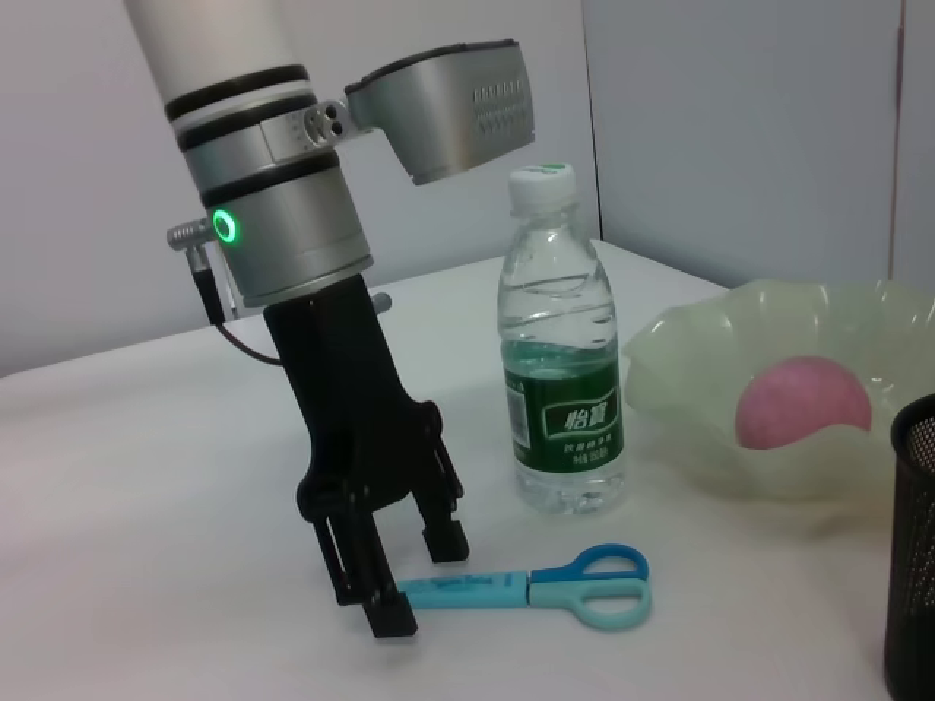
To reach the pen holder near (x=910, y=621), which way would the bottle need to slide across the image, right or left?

right

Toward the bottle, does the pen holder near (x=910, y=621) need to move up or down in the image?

up

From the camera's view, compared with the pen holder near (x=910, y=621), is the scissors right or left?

left

